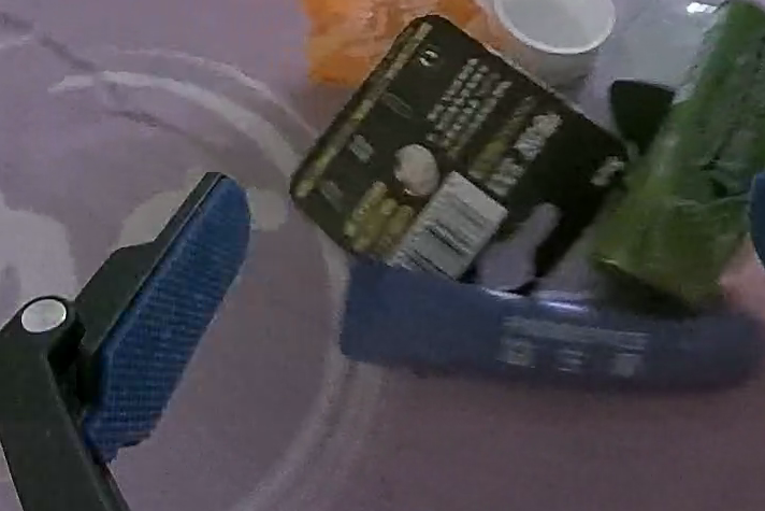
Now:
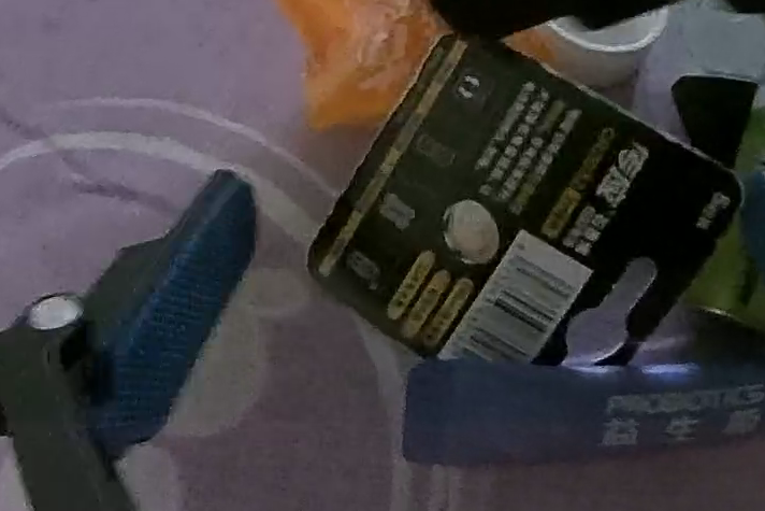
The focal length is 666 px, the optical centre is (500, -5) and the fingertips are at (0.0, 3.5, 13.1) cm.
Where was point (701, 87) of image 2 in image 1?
[631, 89]
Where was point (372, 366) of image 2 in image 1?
[325, 270]
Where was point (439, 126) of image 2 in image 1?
[402, 86]
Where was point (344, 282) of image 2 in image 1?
[314, 203]
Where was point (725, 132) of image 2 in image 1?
[646, 124]
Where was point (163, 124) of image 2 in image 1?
[191, 72]
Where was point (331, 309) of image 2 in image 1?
[300, 223]
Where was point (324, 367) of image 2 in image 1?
[286, 269]
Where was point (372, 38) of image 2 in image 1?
[360, 16]
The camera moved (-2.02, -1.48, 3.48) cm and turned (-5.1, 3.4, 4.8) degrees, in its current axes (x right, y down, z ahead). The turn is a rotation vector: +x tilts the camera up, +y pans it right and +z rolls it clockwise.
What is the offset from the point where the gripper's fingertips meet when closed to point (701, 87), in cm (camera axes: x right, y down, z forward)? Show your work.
Match in image 1: (631, 89)
Lens distortion: small
Corrected for the turn = (631, 89) rotated by (5.1, -3.4, -4.8) degrees = (594, 19)
Shift in x = 594 - 701 = -107 px
Pixels from centre = 594 - 500 = 94 px
Depth = (focal length · move right - pixels from centre · move ahead) / shift = (666 · (-2.02) - 94 · 3.48) / (-107) = (-1345.32 - 327.12) / (-107) = -1672.44 / (-107) = 15.6 cm
Right of the camera ≈ 4.9 cm
Down from the camera ≈ 2.3 cm
Offset = (right, down, depth) - fingertips = (4.9, 2.3, 15.6) - (0.0, 3.5, 13.1) = (4.9, -1.2, 2.5) cm
Between the fingers? no
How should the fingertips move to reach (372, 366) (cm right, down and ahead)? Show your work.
Match in image 1: (325, 270)
Lens distortion: too large to triangulate
Depth by eye ≈ 11.1 cm
Right of the camera ≈ -2.4 cm
Down from the camera ≈ 7.0 cm
Offset = (right, down, depth) - fingertips = (-2.4, 7.0, 11.1) - (0.0, 3.5, 13.1) = (-2.4, 3.5, -2.0) cm
Between the fingers? no
